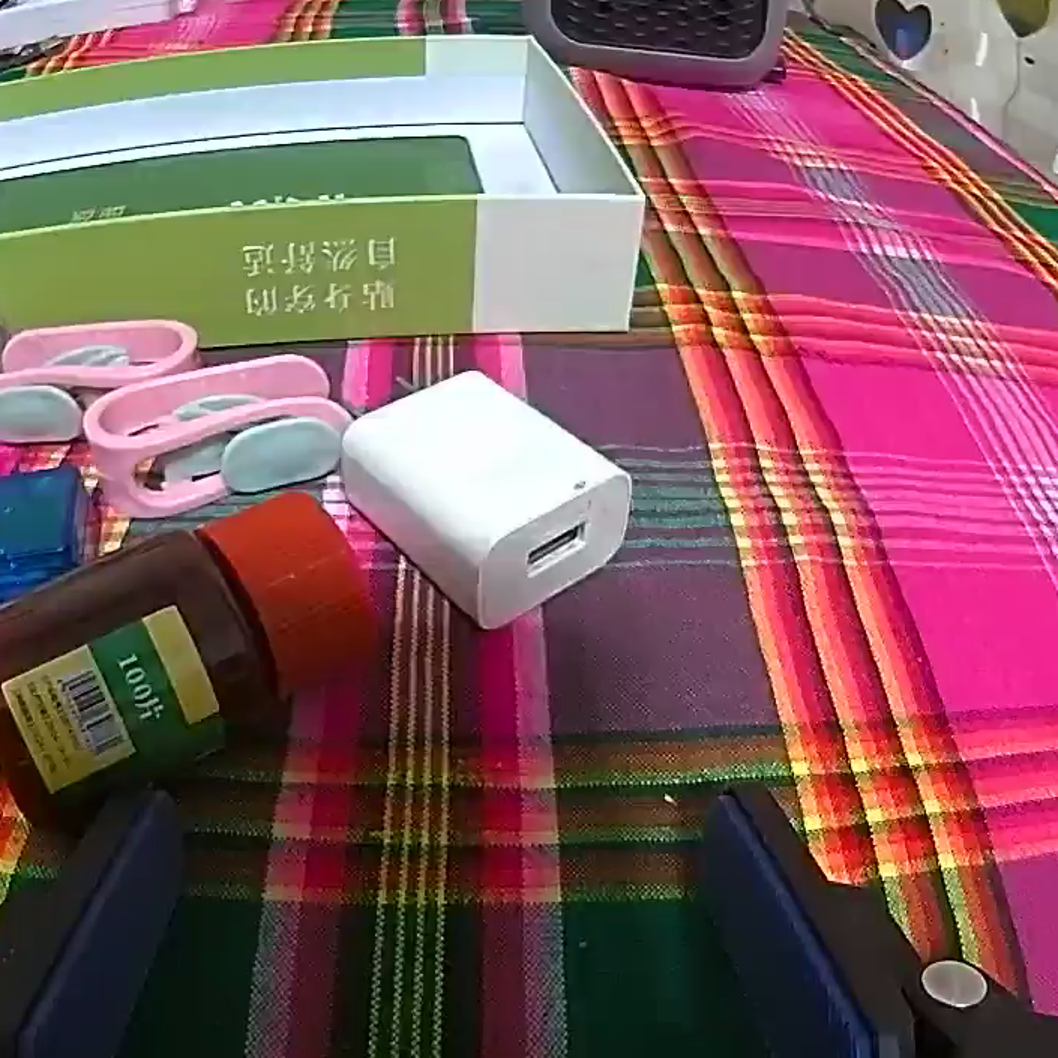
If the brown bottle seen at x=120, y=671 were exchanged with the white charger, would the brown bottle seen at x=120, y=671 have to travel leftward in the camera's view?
no
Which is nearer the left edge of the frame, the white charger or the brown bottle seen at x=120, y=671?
the brown bottle
